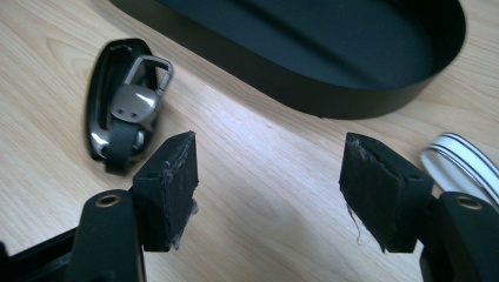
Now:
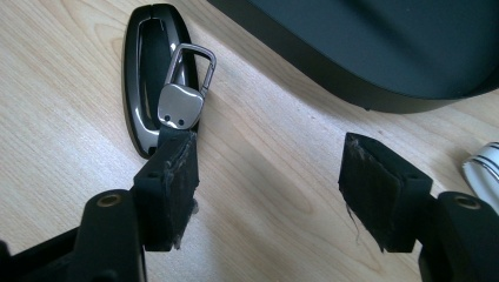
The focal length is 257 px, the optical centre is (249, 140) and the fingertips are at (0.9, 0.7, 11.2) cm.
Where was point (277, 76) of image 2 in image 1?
[234, 93]
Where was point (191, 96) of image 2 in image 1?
[146, 94]
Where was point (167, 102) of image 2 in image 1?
[121, 98]
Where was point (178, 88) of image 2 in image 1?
[134, 87]
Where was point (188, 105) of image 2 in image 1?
[142, 100]
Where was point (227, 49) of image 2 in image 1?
[189, 74]
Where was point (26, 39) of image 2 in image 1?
[5, 70]
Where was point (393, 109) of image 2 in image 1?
[345, 115]
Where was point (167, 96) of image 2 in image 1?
[122, 93]
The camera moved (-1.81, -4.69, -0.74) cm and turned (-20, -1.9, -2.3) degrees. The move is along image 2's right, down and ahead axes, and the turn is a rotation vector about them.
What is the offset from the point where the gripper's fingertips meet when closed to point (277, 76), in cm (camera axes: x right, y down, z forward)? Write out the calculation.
Match in image 1: (234, 93)
Lens distortion: small
Without the rotation = (234, 93) rotated by (20, 1.9, 2.3) degrees = (245, -11)
Parallax in y = -11 - 76 = -87 px
Pixels from centre = -11 - 140 = -151 px
Depth = (focal length · move down - pixels from centre · move ahead) / parallax = (257 · (-4.69) - (-151) · (-0.74)) / (-87) = (-1205.33 - 111.74) / (-87) = -1317.07 / (-87) = 15.1 cm
Right of the camera = (x - centre x) · depth / focal length = (277 - 249) · 15.1 / 257 = 1.6 cm
Down from the camera = (y - centre y) · depth / focal length = (76 - 140) · 15.1 / 257 = -3.8 cm
From the fingertips = (right, down, depth) - fingertips = (1.6, -3.8, 15.1) - (0.9, 0.7, 11.2) = (0.7, -4.5, 3.9) cm
Between the fingers? no
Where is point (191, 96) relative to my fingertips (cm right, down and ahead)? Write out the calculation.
Match in image 1: (146, 94)
Lens distortion: small
Without the rotation = (146, 94) rotated by (20, 1.9, 2.3) degrees = (146, -13)
Parallax in y = -13 - 96 = -109 px
Pixels from centre = -13 - 140 = -153 px
Depth = (focal length · move down - pixels from centre · move ahead) / parallax = (257 · (-4.69) - (-153) · (-0.74)) / (-109) = (-1205.33 - 113.22) / (-109) = -1318.55 / (-109) = 12.1 cm
Right of the camera = (x - centre x) · depth / focal length = (191 - 249) · 12.1 / 257 = -2.7 cm
Down from the camera = (y - centre y) · depth / focal length = (96 - 140) · 12.1 / 257 = -2.1 cm
From the fingertips = (right, down, depth) - fingertips = (-2.7, -2.1, 12.1) - (0.9, 0.7, 11.2) = (-3.6, -2.8, 0.9) cm
Between the fingers? no
